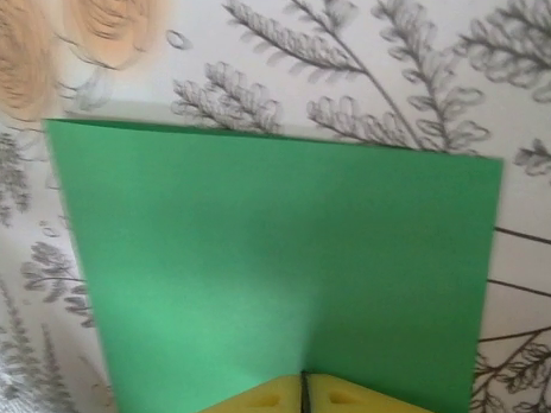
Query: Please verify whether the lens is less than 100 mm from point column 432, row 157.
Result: yep
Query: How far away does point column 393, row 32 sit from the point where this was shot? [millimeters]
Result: 63 mm
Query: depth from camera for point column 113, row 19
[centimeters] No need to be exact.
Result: 9 cm
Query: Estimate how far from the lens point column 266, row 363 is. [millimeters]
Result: 97 mm
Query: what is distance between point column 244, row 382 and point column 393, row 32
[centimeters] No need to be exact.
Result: 8 cm
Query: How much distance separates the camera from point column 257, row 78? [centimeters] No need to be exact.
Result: 8 cm
